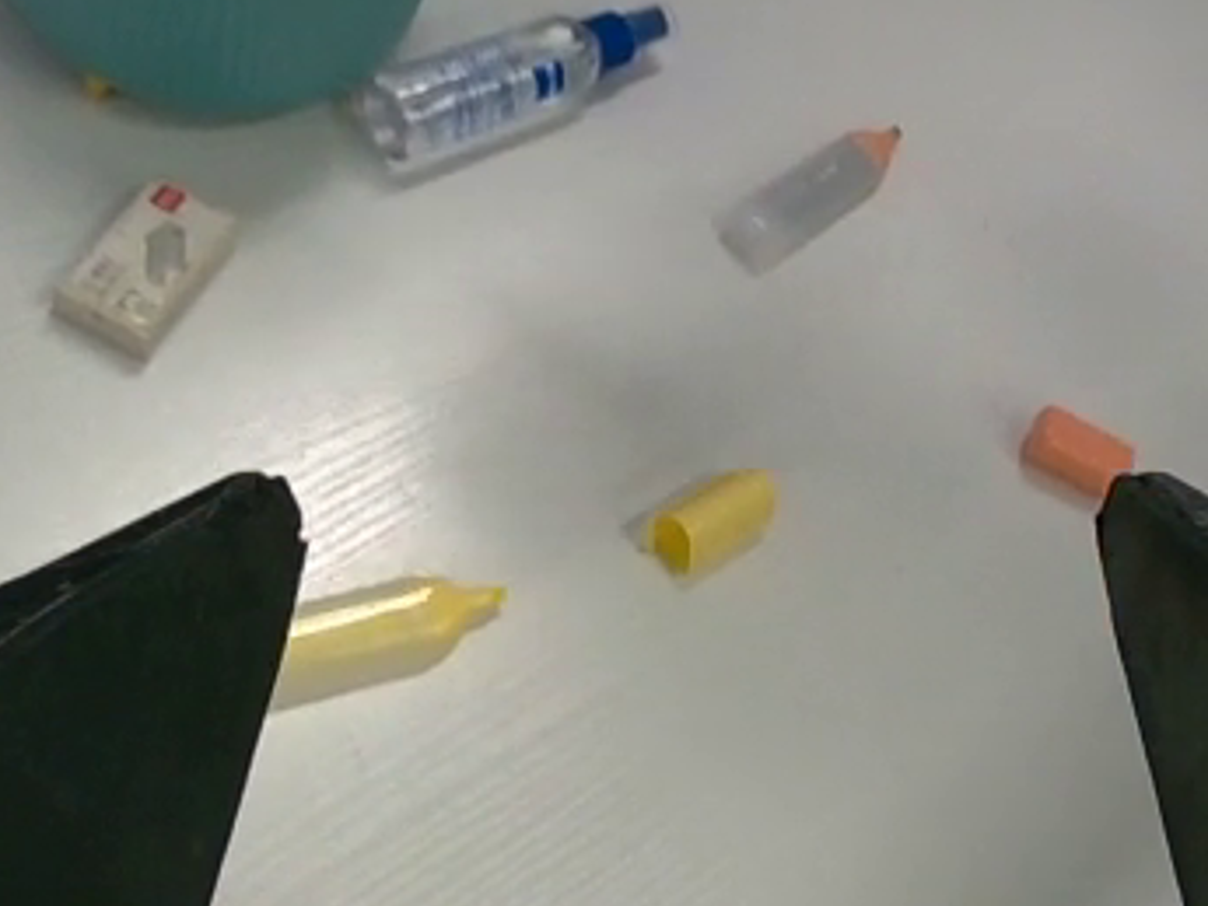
real length of the white eraser at pixel (166, 243)? [m]
0.052 meters.
Between the white eraser at pixel (166, 243) and the blue cap at pixel (625, 33), which is further from where the shot was taken?
The blue cap.
In this image, is the white eraser at pixel (166, 243) narrower than 0.058 meters?
Yes.
